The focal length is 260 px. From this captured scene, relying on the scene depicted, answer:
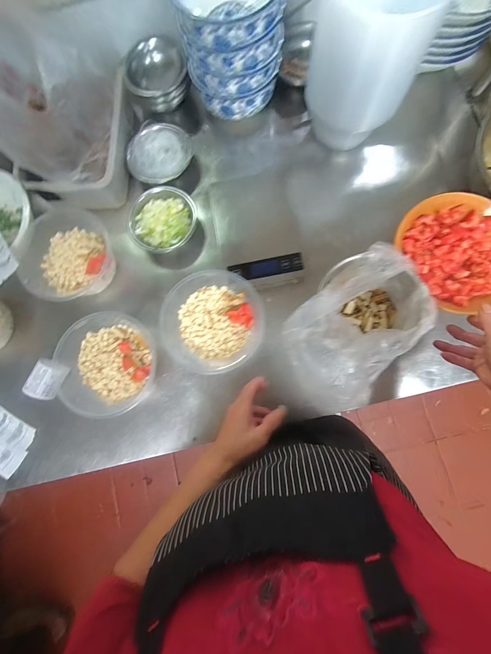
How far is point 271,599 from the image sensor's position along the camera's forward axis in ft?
0.56

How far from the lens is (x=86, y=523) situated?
1.19m

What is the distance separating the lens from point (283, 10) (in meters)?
0.41

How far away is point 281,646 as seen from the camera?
14.7 cm

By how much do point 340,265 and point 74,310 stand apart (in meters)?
0.53

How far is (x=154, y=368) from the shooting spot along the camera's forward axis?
43.7cm

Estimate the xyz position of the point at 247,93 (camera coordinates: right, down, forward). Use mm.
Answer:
(3, -434, 476)

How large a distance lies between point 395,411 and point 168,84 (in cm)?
139.3

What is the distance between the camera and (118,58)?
19.98 inches

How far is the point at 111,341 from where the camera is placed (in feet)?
1.48

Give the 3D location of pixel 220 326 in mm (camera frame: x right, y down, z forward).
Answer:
(-45, 0, 453)

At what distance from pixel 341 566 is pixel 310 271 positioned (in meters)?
0.41

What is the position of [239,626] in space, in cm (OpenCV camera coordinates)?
(-0.4, 19.2, 16.4)

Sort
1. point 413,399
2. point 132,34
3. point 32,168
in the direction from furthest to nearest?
1. point 413,399
2. point 132,34
3. point 32,168

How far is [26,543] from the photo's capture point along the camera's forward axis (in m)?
1.21

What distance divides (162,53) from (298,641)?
840 millimetres

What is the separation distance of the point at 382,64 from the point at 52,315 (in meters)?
0.73

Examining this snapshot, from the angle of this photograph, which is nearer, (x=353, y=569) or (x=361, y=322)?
(x=353, y=569)

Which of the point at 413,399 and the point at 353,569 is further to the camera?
the point at 413,399

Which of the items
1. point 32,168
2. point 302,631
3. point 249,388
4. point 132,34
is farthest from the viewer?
point 132,34

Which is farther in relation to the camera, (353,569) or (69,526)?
(69,526)

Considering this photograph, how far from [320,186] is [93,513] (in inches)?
62.50

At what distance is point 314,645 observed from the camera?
143 mm
